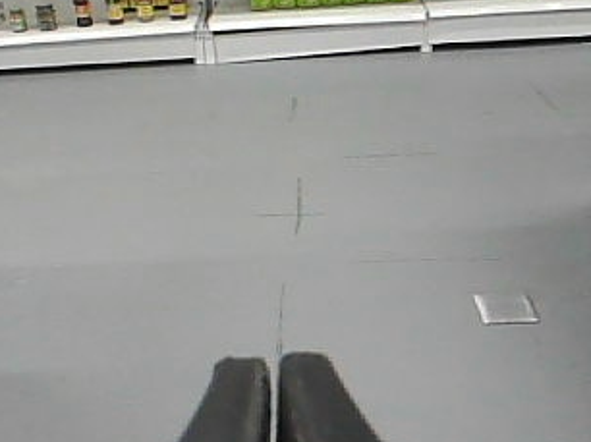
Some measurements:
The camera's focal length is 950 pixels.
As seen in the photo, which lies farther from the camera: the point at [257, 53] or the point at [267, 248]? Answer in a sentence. It would be the point at [257, 53].
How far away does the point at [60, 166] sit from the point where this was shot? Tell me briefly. 9.6 ft.
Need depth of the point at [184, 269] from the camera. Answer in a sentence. Its depth is about 7.4 ft.
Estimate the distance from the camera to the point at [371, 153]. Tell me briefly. Maybe 9.5 ft.
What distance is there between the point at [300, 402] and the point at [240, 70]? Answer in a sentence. I'd say 12.4 ft.
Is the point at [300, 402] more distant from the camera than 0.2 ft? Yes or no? Yes.
